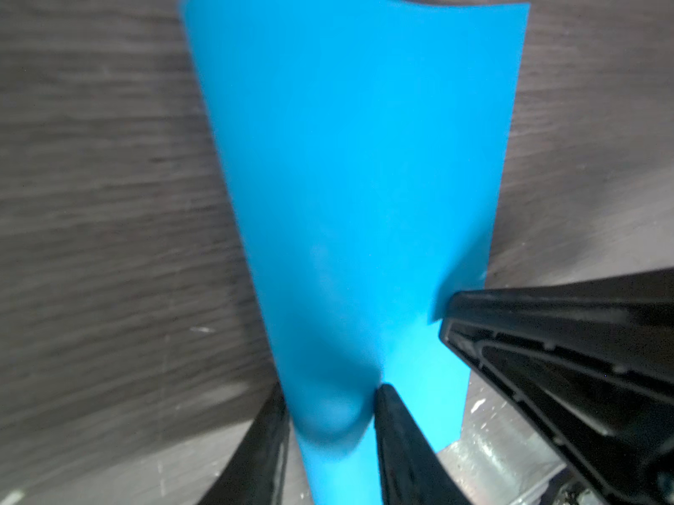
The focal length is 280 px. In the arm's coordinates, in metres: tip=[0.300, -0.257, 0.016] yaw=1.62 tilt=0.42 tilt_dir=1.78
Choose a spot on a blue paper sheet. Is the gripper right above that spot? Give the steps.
Blue paper sheet: pixel (360, 95)
Going straight down, the gripper lands at: (325, 405)
Offset right in the image ≈ 0.008 m
Offset up in the image ≈ 0.087 m
Image right, in the arm's axes = (cos(yaw), sin(yaw)) = (cos(1.62), sin(1.62)) = (-0.049, 0.999)
Image up, in the arm's axes = (-sin(yaw), cos(yaw)) = (-0.999, -0.049)
Move = offset right * image right + offset up * image up = 0.008 * (-0.049, 0.999) + 0.087 * (-0.999, -0.049) = (-0.087, 0.004) m
Target = tip + move = (0.300, -0.257) + (-0.087, 0.004) = (0.213, -0.253) m
Length of the move = sqrt((-0.087)^2 + 0.004^2) = 0.087 m
Lined up (within 0.02 m)? 0.087 >= 0.02, so no
